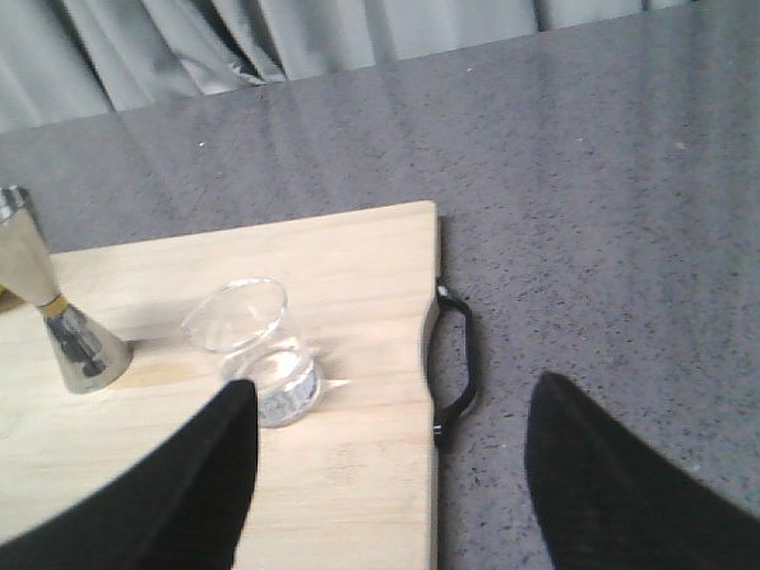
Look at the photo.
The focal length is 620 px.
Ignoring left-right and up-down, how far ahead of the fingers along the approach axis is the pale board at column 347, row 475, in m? 0.126 metres
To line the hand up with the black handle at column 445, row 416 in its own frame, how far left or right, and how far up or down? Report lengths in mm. right: 23 millimetres; down: 107 millimetres
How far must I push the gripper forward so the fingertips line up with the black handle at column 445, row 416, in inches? 5.9 inches
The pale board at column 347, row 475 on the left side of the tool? yes
